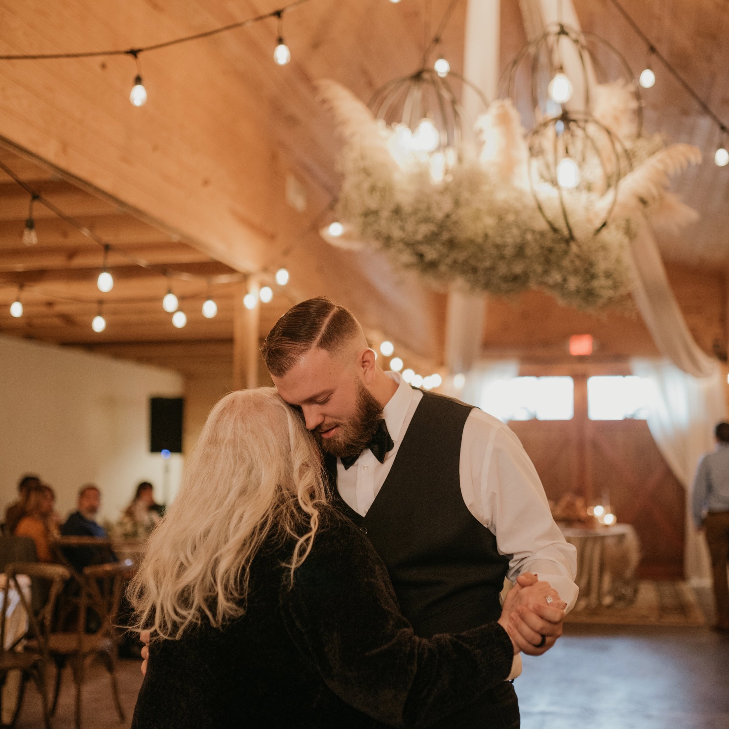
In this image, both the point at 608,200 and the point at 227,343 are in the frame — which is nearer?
the point at 608,200

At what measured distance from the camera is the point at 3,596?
4031 millimetres

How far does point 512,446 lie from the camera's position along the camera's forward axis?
1.77 m

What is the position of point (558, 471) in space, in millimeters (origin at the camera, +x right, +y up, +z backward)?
(2924, -1614, -11617)

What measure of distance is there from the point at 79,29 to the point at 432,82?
1917 millimetres

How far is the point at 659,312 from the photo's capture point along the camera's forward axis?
695 cm

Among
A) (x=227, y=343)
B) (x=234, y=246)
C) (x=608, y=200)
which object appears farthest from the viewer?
(x=227, y=343)

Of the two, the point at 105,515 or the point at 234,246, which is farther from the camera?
the point at 105,515

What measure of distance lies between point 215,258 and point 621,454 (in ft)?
26.2

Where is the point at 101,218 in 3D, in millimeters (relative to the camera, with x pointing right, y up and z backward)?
(-1660, 919, -4863)

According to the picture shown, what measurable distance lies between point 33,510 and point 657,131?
6.35m

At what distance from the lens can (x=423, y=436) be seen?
176cm

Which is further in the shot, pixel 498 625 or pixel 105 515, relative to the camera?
pixel 105 515

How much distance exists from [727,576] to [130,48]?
6.49 metres

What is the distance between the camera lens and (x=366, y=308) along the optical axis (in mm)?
9477

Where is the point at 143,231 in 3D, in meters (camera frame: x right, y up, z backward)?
(-1.40, 0.85, -4.90)

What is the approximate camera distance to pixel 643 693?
4965 millimetres

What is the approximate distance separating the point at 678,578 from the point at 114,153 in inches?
388

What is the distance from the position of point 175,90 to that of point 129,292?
7.15 feet

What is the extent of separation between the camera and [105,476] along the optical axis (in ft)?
34.4

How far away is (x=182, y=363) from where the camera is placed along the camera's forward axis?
11.9 meters

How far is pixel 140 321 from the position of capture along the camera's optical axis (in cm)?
829

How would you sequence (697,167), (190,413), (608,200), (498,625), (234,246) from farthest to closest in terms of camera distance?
(190,413), (697,167), (234,246), (608,200), (498,625)
